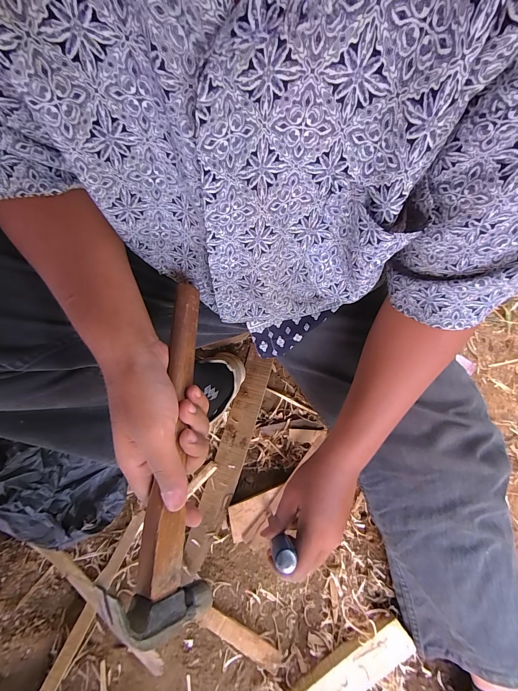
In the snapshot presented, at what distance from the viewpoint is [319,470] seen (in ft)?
1.140

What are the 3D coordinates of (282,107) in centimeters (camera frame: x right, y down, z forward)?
(1.4, -13.9, 17.9)

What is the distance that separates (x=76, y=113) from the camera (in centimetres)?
18.2

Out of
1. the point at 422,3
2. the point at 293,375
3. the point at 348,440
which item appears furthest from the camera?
the point at 293,375

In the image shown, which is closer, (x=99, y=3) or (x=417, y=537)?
(x=99, y=3)

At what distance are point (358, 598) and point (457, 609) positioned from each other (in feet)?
0.528

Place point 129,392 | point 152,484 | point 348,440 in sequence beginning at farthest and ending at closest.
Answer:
point 348,440, point 152,484, point 129,392

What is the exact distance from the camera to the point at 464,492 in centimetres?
37.8

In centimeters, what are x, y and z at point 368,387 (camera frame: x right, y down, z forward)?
(11.8, 4.5, 32.9)

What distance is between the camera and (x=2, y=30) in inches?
5.64

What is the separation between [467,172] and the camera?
0.192m

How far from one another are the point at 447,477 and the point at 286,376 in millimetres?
328

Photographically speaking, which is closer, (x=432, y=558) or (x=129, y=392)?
(x=129, y=392)

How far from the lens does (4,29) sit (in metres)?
0.143

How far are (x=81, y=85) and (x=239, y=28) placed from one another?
105 millimetres

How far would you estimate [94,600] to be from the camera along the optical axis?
1.676ft

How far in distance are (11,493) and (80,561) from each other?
176 mm

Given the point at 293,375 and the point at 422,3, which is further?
the point at 293,375

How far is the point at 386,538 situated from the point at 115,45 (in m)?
0.597

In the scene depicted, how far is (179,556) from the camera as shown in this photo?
24.1cm

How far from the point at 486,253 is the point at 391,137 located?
0.121m

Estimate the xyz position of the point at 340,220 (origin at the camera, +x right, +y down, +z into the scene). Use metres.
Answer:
(0.063, -0.097, 0.237)

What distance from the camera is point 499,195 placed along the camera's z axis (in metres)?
0.183
